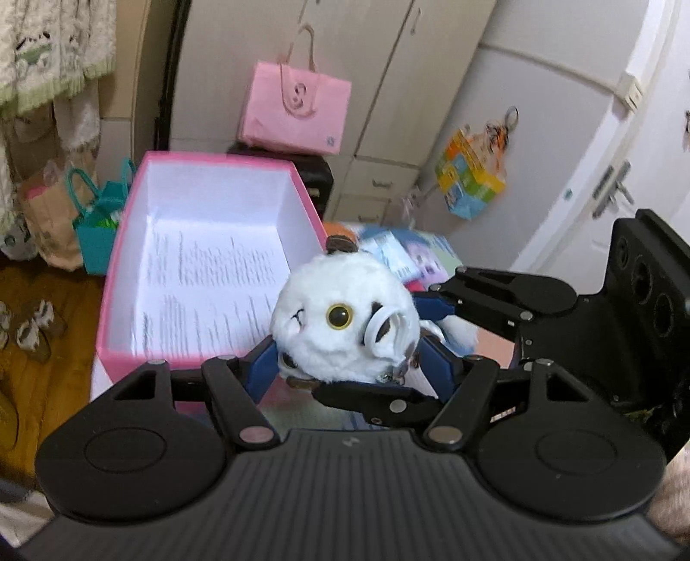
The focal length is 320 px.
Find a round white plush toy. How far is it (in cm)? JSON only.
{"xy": [346, 320], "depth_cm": 13.3}
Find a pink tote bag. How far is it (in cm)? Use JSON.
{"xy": [296, 110], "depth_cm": 89.1}
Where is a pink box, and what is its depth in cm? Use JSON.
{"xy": [214, 232], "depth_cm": 42.5}
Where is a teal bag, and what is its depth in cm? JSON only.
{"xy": [87, 226], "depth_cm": 68.5}
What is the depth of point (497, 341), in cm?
46.1
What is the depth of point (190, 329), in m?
0.306
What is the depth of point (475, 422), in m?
0.063
